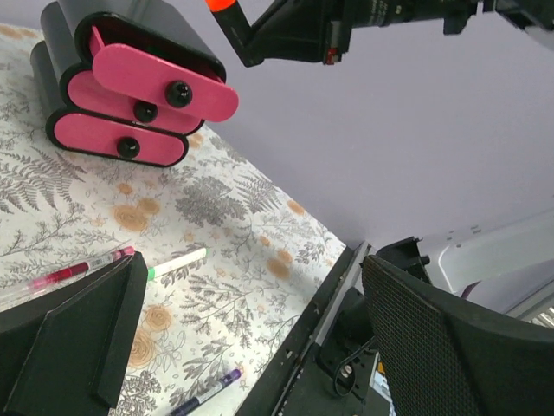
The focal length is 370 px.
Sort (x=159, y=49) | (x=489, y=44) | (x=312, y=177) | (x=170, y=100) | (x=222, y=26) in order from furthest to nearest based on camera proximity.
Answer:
1. (x=312, y=177)
2. (x=489, y=44)
3. (x=159, y=49)
4. (x=170, y=100)
5. (x=222, y=26)

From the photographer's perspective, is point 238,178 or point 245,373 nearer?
point 245,373

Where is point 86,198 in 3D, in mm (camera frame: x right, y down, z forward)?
(-225, -12, 427)

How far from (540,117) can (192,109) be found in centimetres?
58.3

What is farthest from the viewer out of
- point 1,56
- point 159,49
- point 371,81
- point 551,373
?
point 371,81

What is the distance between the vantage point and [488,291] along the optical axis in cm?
75.4

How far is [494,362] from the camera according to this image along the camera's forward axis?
6.7cm

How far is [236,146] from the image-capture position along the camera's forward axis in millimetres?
852

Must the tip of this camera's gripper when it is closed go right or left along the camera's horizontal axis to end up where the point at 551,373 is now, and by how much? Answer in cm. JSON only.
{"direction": "right", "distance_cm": 5.0}

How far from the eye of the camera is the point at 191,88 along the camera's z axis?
42.3 cm

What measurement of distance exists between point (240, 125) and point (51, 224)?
0.541 meters

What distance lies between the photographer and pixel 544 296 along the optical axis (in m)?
0.703

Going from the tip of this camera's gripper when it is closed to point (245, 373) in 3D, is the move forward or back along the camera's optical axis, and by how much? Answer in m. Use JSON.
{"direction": "forward", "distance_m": 0.225}

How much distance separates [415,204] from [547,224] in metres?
0.367

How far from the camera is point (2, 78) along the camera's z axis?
0.502m

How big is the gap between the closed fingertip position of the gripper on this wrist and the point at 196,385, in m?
0.238

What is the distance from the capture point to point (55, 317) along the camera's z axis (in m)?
0.081

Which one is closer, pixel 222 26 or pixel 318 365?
pixel 222 26

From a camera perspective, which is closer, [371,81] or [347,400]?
[347,400]

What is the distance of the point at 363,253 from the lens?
2.512 ft

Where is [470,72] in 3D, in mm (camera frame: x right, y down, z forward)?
(337, -237, 667)

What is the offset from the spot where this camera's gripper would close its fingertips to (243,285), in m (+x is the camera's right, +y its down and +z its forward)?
(-0.033, 0.079, 0.324)

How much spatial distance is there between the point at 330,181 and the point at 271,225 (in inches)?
9.24

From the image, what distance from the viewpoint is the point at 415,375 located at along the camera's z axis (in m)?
0.100

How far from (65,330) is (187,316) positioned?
31.5cm

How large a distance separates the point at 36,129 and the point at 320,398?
0.478 m

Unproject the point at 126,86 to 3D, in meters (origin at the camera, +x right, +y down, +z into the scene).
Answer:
(-0.160, -0.129, 0.387)
